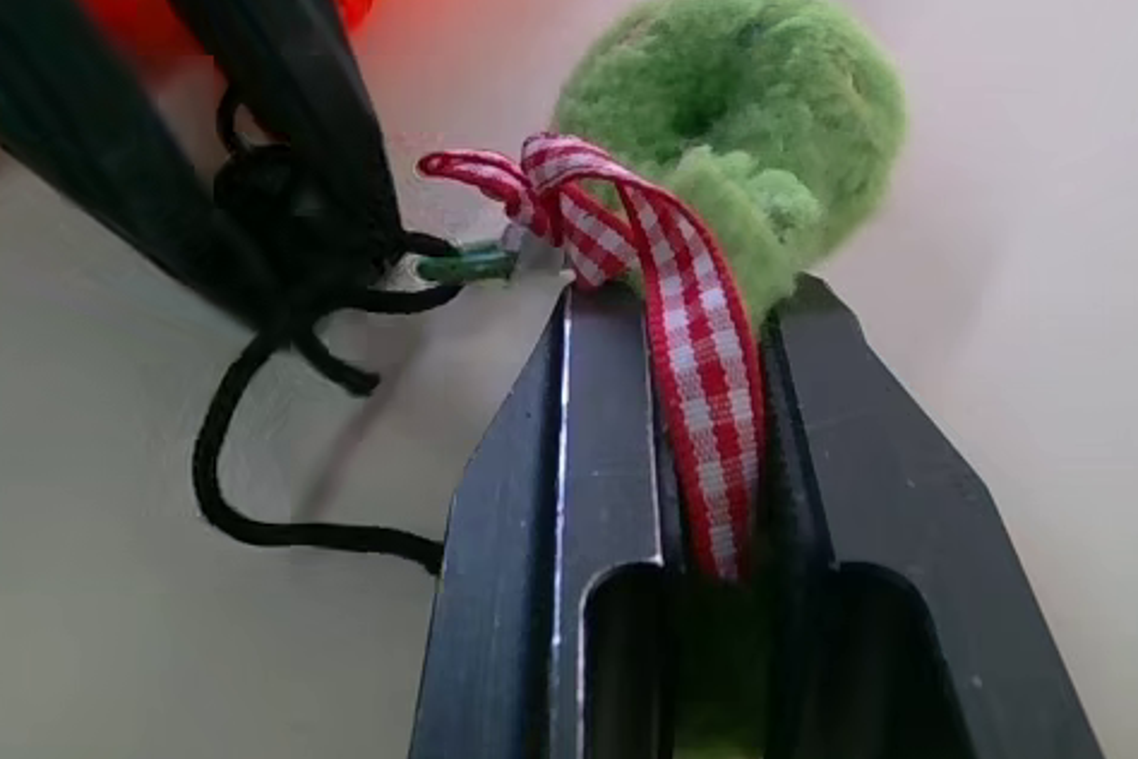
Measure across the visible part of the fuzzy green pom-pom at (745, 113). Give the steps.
Real span ≈ 3.3 cm
Endpoints: (637, 7), (858, 224)
Span in pixels = √((858 − 637)² + (224 − 7)²) = 310 px
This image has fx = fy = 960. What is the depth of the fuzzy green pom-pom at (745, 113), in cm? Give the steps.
Distance = focal length × real span ÷ span in pixels = 960 × 3.3 ÷ 310 = 10.2 cm
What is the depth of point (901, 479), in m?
0.063
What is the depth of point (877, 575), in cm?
5.8
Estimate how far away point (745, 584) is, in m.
0.068
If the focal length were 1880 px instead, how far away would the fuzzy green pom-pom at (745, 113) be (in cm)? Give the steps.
Distance = focal length × real span ÷ span in pixels = 1880 × 3.3 ÷ 310 = 20.0 cm
